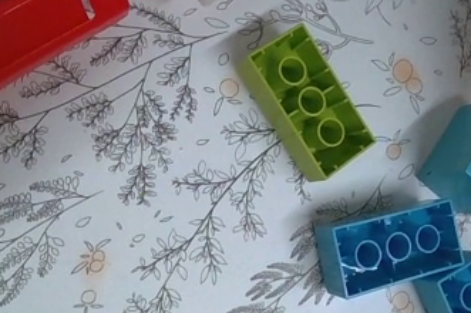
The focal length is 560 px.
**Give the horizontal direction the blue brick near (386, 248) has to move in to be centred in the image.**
left

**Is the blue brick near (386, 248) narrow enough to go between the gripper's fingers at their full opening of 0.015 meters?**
no

